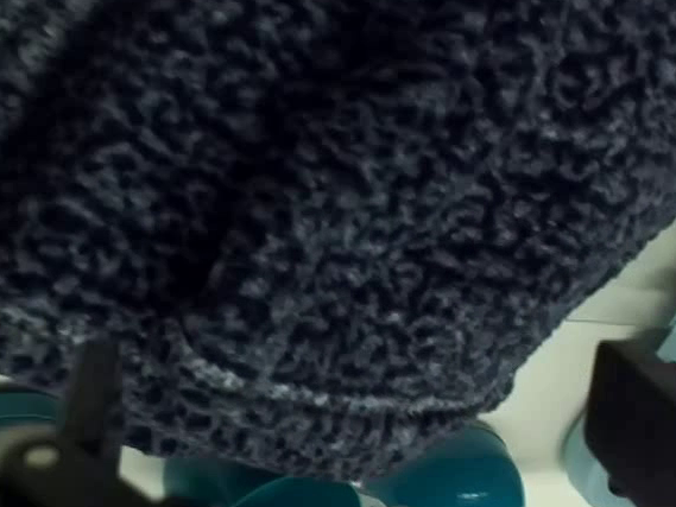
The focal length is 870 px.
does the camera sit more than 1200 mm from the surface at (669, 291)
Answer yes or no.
no
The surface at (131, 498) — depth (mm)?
102 mm
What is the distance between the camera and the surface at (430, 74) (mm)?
308 mm
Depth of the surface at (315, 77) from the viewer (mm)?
330 mm
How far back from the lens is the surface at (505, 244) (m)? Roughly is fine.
0.37 m
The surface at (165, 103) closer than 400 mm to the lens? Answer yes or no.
yes
